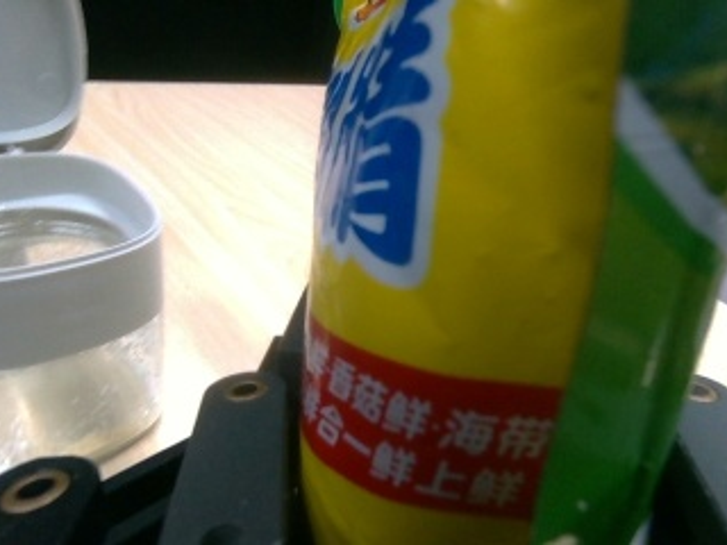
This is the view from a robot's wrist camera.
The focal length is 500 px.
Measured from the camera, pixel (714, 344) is 0.41 m away.
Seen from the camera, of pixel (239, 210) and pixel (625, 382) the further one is pixel (239, 210).
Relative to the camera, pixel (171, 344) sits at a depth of 0.27 m.
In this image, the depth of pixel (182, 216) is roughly 0.38 m.
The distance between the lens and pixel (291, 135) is 0.56 m.
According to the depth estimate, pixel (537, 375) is 0.05 m from the camera.
